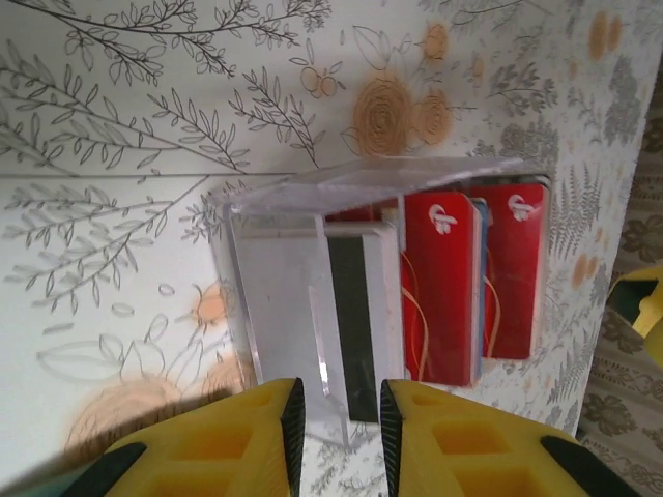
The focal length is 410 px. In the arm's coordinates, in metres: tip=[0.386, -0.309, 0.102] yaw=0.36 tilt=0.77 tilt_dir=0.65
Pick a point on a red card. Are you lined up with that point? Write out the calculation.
Red card: pixel (519, 206)
Going straight down, the gripper lands at: (192, 300)
Offset right in the image ≈ 0.109 m
Offset up in the image ≈ 0.031 m
Image right, in the arm's axes = (cos(yaw), sin(yaw)) = (cos(0.36), sin(0.36)) = (0.936, 0.352)
Image up, in the arm's axes = (-sin(yaw), cos(yaw)) = (-0.352, 0.936)
Move = offset right × image right + offset up × image up = 0.109 × (0.936, 0.352) + 0.031 × (-0.352, 0.936) = (0.091, 0.067) m
Target = tip + move = (0.386, -0.309) + (0.091, 0.067) = (0.477, -0.242) m
Distance to move = √(0.091² + 0.067²) = 0.113 m
Lined up (within 0.02 m)? 0.113 ≥ 0.02, so no
